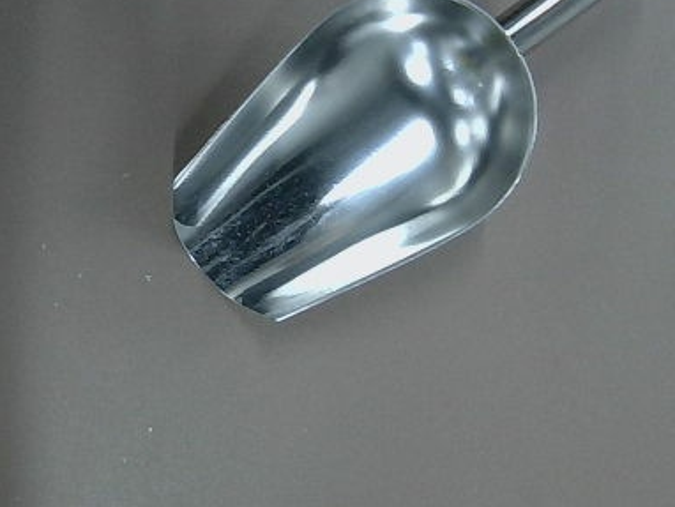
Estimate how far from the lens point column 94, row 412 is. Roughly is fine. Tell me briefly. 330 mm or so.
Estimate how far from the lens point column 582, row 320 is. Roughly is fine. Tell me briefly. 375 mm or so.
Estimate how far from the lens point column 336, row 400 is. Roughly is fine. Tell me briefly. 353 mm or so.
